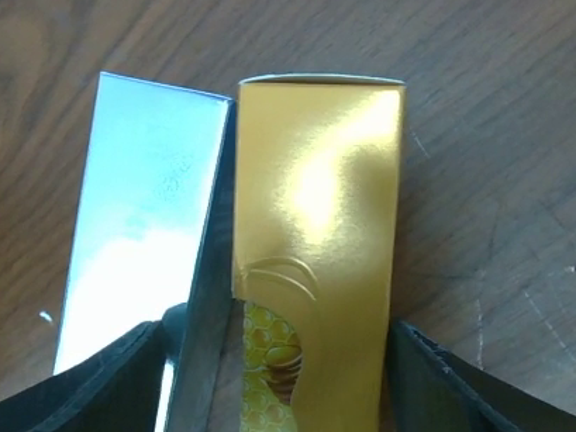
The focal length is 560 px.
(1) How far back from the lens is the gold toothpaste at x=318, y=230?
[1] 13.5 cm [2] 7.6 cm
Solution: 1
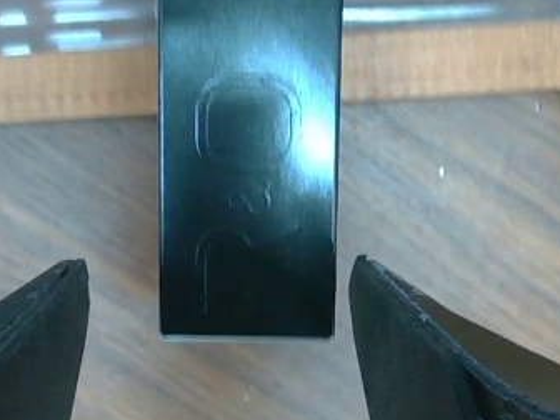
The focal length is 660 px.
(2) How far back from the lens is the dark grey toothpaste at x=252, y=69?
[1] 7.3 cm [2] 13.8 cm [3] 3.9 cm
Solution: 2
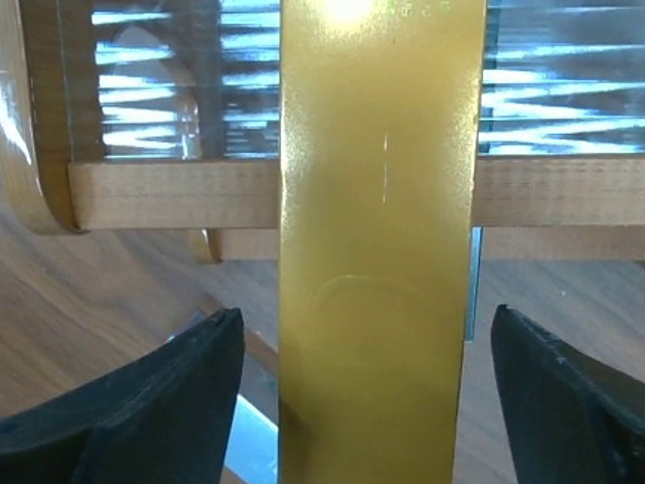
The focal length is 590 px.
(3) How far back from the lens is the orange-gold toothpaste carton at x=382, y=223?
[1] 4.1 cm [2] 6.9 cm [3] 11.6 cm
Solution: 3
